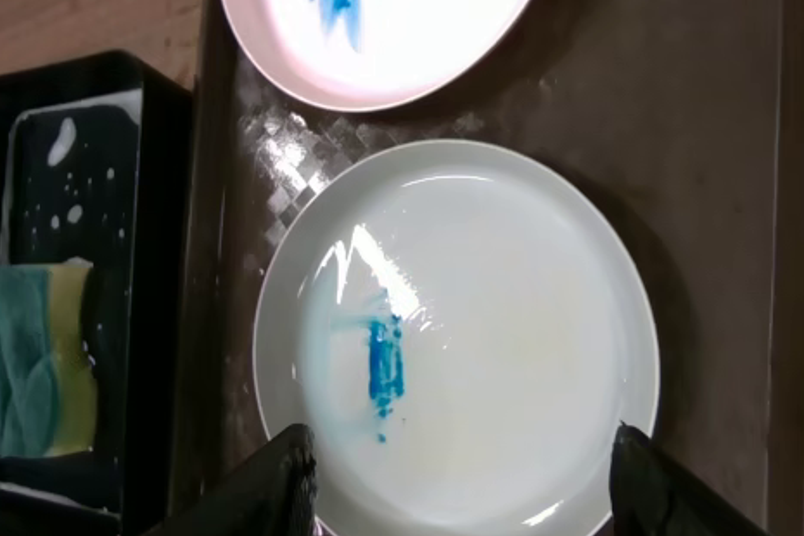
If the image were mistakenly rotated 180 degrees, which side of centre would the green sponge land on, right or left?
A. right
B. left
A
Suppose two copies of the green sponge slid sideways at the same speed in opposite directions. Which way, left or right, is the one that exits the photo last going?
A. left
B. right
B
